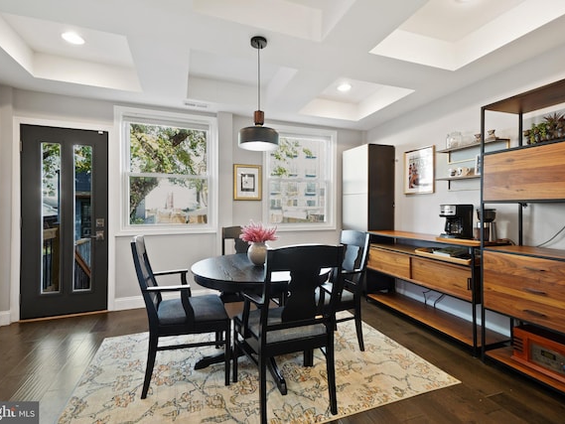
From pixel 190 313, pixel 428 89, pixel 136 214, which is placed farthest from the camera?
pixel 136 214

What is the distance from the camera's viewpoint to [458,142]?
3.20 m

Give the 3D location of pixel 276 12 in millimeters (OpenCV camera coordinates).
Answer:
(-44, -1497, 2279)

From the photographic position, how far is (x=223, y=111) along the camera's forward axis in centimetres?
412

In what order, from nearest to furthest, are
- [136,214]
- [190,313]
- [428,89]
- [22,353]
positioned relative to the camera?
[190,313] < [22,353] < [428,89] < [136,214]

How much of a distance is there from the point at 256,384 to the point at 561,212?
2.74 meters

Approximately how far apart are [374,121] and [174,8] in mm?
3284

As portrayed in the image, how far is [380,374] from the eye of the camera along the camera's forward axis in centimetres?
232

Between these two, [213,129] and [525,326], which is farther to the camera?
[213,129]

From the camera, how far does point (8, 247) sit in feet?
11.0

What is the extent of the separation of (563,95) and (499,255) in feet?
4.26

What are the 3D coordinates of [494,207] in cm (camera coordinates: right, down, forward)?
(209, -5, 294)

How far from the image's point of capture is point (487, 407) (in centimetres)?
193

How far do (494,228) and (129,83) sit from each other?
4057 millimetres

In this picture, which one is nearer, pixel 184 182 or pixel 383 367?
pixel 383 367

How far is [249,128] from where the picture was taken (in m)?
2.53

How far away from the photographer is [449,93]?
11.3ft

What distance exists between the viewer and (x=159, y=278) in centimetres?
404

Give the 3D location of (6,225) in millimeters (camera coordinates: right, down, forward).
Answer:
(-2985, 151, 3338)

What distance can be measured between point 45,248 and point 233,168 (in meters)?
2.41

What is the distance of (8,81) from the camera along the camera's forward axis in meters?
3.20

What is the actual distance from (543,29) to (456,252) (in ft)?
6.03

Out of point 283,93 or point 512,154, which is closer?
point 512,154
